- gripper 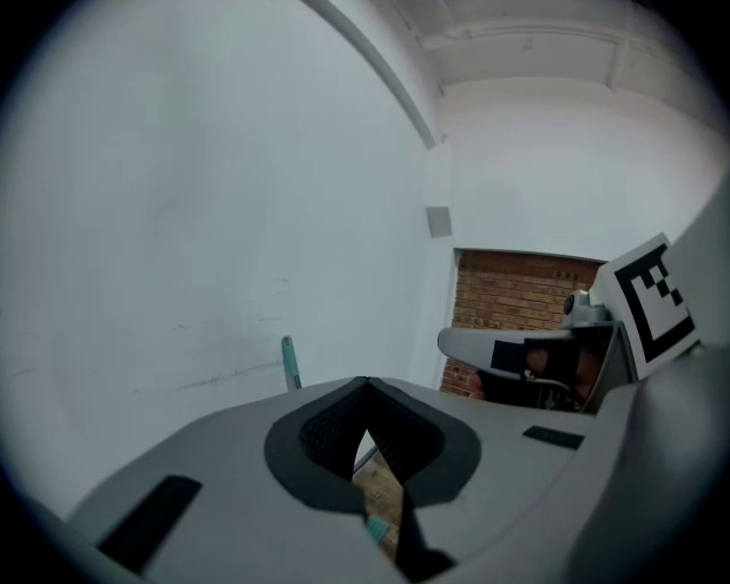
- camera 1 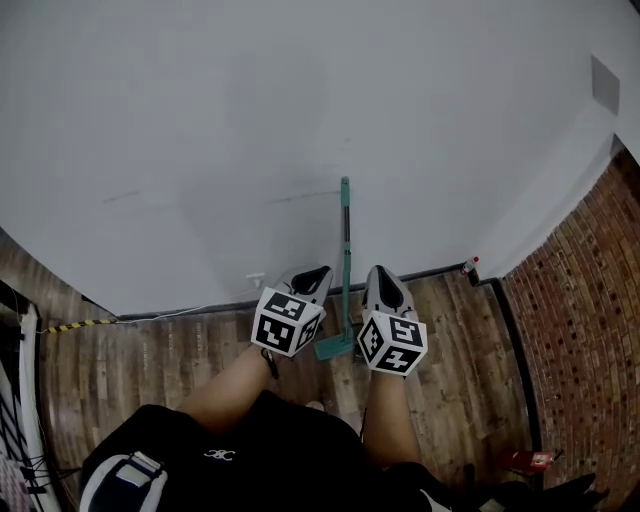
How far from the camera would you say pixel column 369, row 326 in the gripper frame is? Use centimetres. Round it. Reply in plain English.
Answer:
It's roughly 66 cm from the lens.
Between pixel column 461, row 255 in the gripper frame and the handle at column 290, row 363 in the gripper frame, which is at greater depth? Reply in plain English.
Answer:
I'd go with pixel column 461, row 255 in the gripper frame.
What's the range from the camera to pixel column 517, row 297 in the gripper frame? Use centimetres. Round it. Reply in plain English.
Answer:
Its depth is about 93 cm.
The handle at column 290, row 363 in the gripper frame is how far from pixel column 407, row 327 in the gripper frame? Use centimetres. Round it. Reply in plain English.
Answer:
Roughly 69 cm.
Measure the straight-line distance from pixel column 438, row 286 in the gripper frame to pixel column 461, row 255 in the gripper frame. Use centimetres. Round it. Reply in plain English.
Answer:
Around 32 cm.
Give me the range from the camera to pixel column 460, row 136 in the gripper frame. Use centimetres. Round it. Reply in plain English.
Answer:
About 94 cm.
